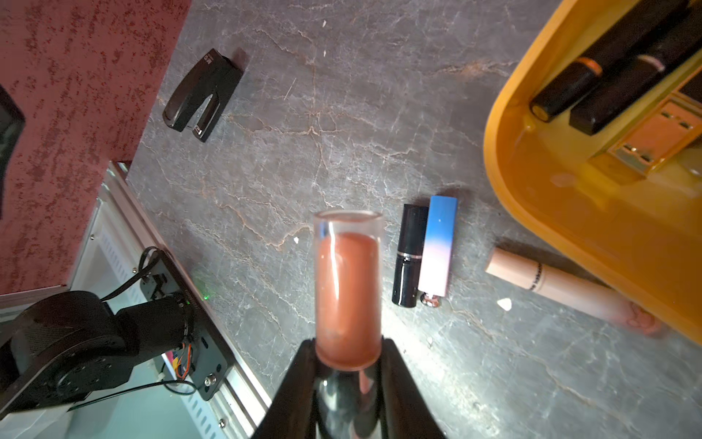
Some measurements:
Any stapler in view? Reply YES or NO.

YES

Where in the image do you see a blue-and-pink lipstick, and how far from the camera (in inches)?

(439, 246), 7.2 inches

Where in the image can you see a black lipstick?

(408, 254)

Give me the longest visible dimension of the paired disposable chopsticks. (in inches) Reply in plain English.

I don't see the paired disposable chopsticks anywhere in the frame.

